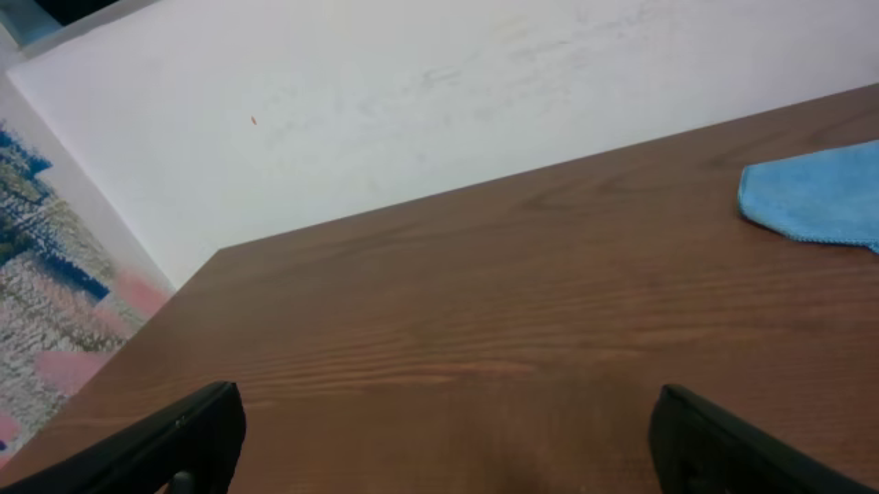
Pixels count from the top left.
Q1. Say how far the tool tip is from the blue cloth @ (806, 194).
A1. Approximately 16.5 inches.

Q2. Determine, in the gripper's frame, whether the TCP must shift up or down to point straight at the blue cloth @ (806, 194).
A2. Down.

